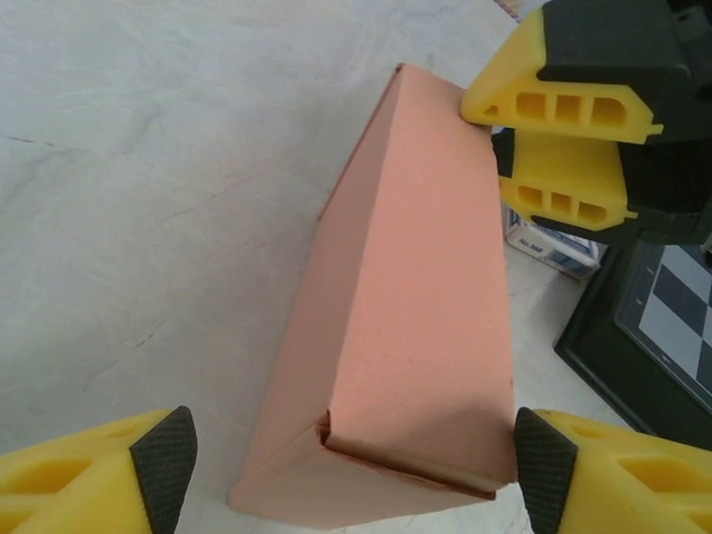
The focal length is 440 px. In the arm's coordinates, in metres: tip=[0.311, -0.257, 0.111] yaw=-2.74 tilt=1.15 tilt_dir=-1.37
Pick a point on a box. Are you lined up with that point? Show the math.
Box: at (386, 422)
Going straight down, the gripper lands at: (353, 433)
Offset right in the image ≈ 0.002 m
Offset up in the image ≈ -0.001 m
Image right, in the arm's axes = (cos(yaw), sin(yaw)) = (cos(-2.74), sin(-2.74)) = (-0.920, -0.391)
Image up, in the arm's axes = (-sin(yaw), cos(yaw)) = (0.391, -0.920)
Move = offset right × image right + offset up × image up = 0.002 × (-0.920, -0.391) + (-0.001) × (0.391, -0.920) = (-0.002, 0.000) m
Target = tip + move = (0.311, -0.257) + (-0.002, 0.000) = (0.309, -0.257) m
Distance to move = √((-0.002)² + 0.000²) = 0.002 m
Lined up (within 0.02 m)? 0.002 < 0.02, so yes
